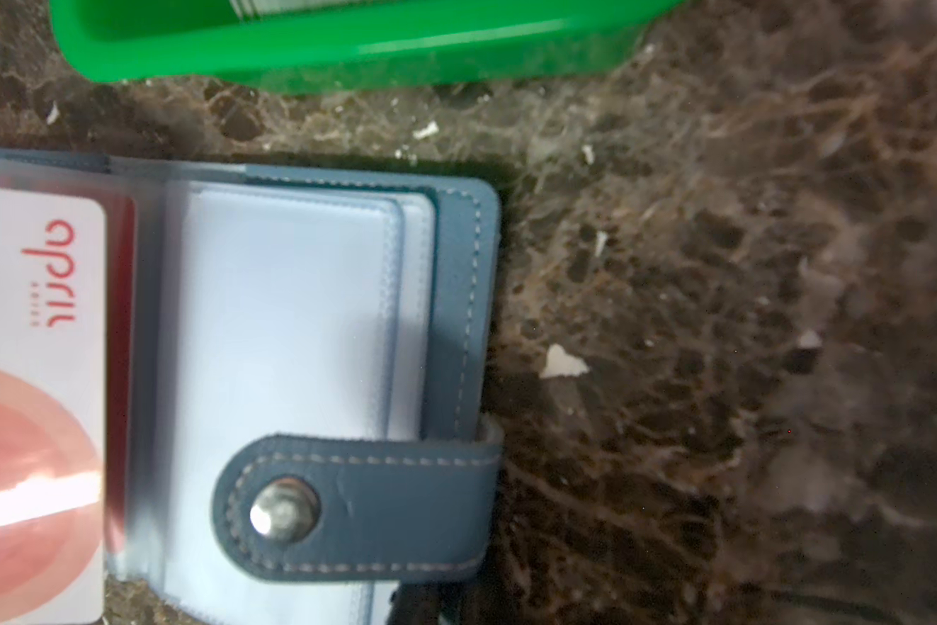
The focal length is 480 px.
How far do you have to raise or lower the gripper, in its own frame, to point straight at the green tray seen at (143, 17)? A rough figure will do. Answer: 9 centimeters up
How far does the card holder seen at (313, 274) sit from the gripper fingertips? A rough figure will do. Answer: about 6 centimeters
Could you tell me how far to the left or right the green tray is from the fingers? A rough figure will do. Answer: 5 centimeters to the left
Report the depth value at the green tray. A rough figure will do. Answer: about 8 centimeters
